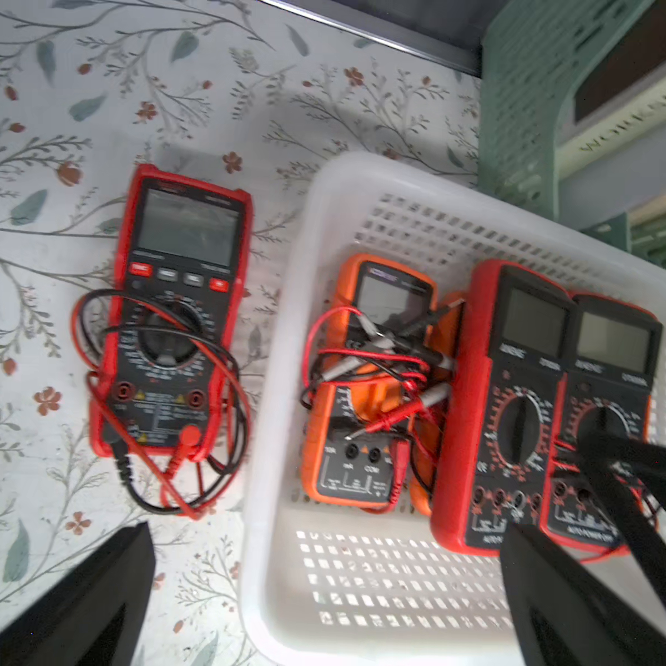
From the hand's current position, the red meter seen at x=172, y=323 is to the left.
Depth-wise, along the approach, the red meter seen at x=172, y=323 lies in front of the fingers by 14.0 centimeters.
